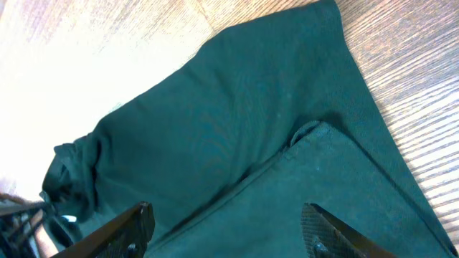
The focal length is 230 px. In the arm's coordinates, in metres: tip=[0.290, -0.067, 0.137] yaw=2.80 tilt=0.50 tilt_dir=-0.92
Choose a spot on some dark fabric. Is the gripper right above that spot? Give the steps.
Dark fabric: pixel (177, 153)
Spot straight below the gripper: (289, 144)
Error right in the picture ≈ -0.140 m
Error up in the picture ≈ -0.030 m
Picture right, in the arm's axes = (cos(yaw), sin(yaw)) = (cos(2.80), sin(2.80)) = (-0.942, 0.335)
Picture up, in the arm's axes = (-sin(yaw), cos(yaw)) = (-0.335, -0.942)
Move = error right · picture right + error up · picture up = -0.140 · (-0.942, 0.335) + (-0.030) · (-0.335, -0.942) = (0.142, -0.019) m
New position = tip + move = (0.290, -0.067) + (0.142, -0.019) = (0.432, -0.086) m
Length of the move = √(0.142² + (-0.019)²) = 0.143 m
Lined up (within 0.02 m)? 0.143 ≥ 0.02, so no
